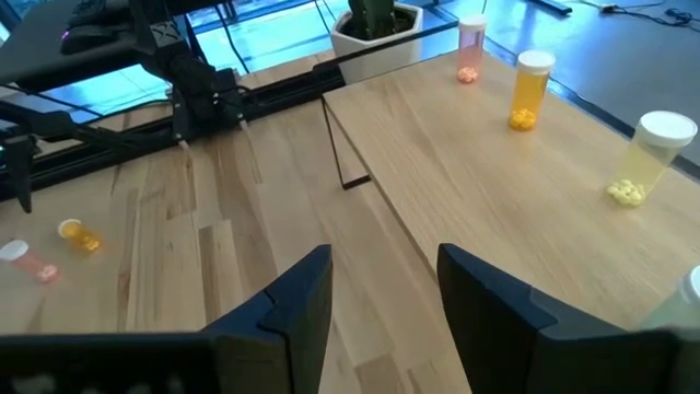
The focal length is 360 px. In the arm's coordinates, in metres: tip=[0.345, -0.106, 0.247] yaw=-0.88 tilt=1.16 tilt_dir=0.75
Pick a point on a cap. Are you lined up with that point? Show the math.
Cap: pixel (667, 129)
Spot straight below the gripper: below the picture
Offset right in the picture ~ 0.161 m
Offset up in the picture ~ 0.105 m
Picture right, in the arm's axes = (cos(yaw), sin(yaw)) = (cos(-0.88), sin(-0.88)) = (0.637, -0.771)
Picture up, in the arm's axes = (-sin(yaw), cos(yaw)) = (0.771, 0.637)
Move = offset right * picture right + offset up * picture up = 0.161 * (0.637, -0.771) + 0.105 * (0.771, 0.637) = (0.184, -0.057) m
Target = tip + move = (0.345, -0.106) + (0.184, -0.057) = (0.529, -0.163) m
Length of the move = sqrt(0.184**2 + (-0.057)**2) = 0.193 m
Lined up (within 0.02 m)? 0.193 >= 0.02, so no
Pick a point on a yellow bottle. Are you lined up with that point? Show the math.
Yellow bottle: pixel (536, 60)
Spot straight below the gripper: below the picture
Offset right in the picture ~ 0.121 m
Offset up in the picture ~ 0.202 m
Picture right, in the arm's axes = (cos(yaw), sin(yaw)) = (cos(-0.88), sin(-0.88)) = (0.637, -0.771)
Picture up, in the arm's axes = (-sin(yaw), cos(yaw)) = (0.771, 0.637)
Move = offset right * picture right + offset up * picture up = 0.121 * (0.637, -0.771) + 0.202 * (0.771, 0.637) = (0.233, 0.035) m
Target = tip + move = (0.345, -0.106) + (0.233, 0.035) = (0.578, -0.071) m
Length of the move = sqrt(0.233**2 + 0.035**2) = 0.236 m
Lined up (within 0.02 m)? 0.236 >= 0.02, so no
